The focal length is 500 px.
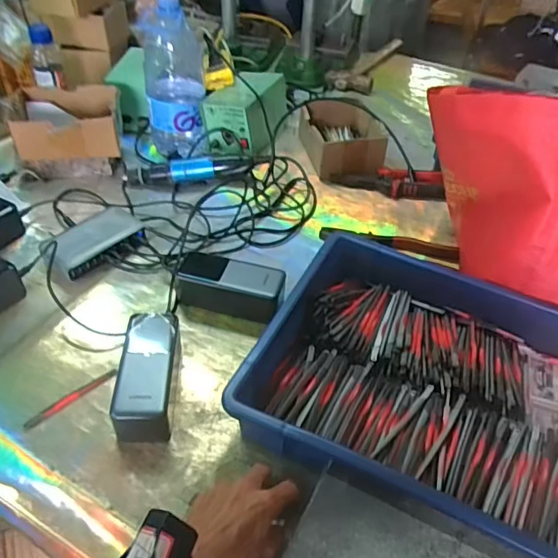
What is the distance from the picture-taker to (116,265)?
26.04 inches

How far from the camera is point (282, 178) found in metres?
0.82

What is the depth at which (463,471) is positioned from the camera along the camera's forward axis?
0.46 m

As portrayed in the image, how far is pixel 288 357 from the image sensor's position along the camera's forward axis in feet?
1.83

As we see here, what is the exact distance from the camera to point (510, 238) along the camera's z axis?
0.57 metres

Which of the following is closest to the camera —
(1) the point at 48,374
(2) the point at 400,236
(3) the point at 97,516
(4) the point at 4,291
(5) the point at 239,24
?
(3) the point at 97,516

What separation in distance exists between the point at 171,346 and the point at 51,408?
136mm

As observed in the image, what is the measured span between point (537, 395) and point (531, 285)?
0.12 m

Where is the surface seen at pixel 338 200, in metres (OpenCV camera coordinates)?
(0.094, -0.125, 0.795)

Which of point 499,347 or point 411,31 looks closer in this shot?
point 499,347

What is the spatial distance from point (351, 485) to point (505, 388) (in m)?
0.22

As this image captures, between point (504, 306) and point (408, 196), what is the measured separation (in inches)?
11.21

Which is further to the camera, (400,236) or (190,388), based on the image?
(400,236)

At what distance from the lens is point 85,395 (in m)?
0.53

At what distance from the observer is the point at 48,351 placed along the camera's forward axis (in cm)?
55.8

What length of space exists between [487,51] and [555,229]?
49.92 inches

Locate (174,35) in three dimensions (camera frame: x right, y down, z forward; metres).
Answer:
(-0.160, -0.374, 0.767)

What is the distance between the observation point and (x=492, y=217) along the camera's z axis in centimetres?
60.1

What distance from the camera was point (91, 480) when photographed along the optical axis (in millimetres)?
469

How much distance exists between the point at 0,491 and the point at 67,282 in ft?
0.84

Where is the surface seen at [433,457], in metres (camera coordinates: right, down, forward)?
(0.144, 0.166, 0.465)

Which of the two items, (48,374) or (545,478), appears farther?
(48,374)

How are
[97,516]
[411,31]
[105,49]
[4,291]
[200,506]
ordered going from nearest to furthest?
[200,506] < [97,516] < [4,291] < [105,49] < [411,31]
